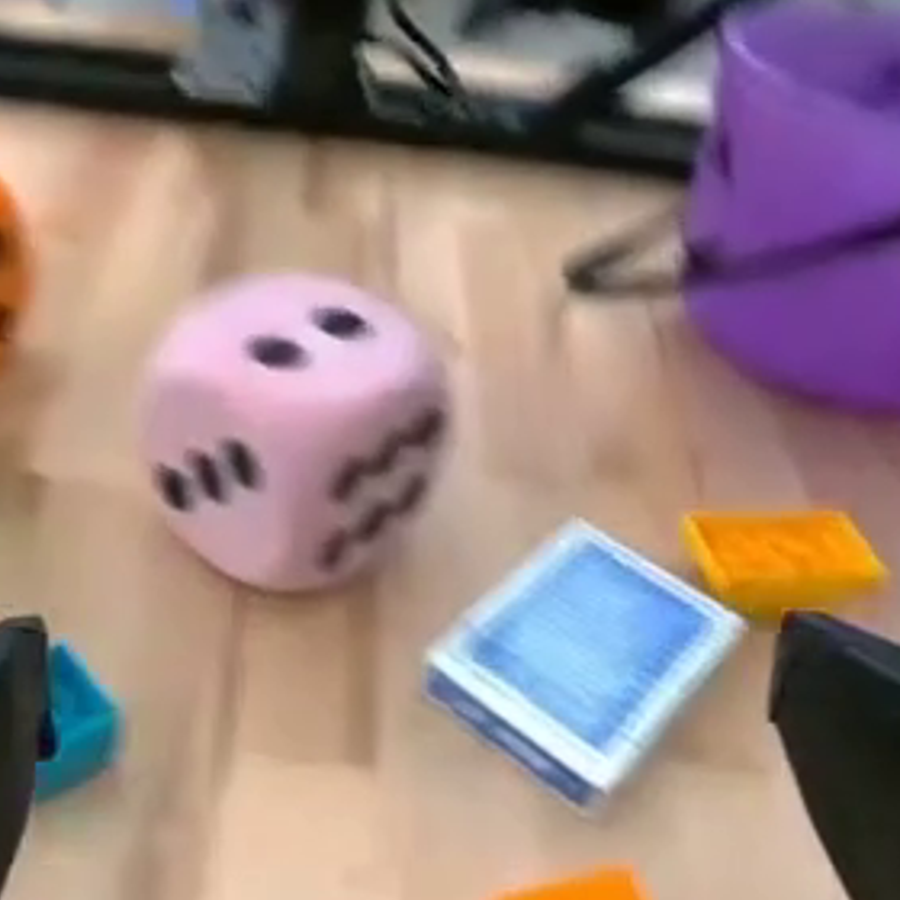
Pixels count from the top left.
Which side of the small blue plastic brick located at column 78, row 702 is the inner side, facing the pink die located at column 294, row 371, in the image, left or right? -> right
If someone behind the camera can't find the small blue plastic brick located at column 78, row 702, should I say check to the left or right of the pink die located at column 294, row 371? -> left
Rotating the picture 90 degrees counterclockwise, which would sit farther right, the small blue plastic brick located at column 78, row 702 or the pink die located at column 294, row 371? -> the small blue plastic brick
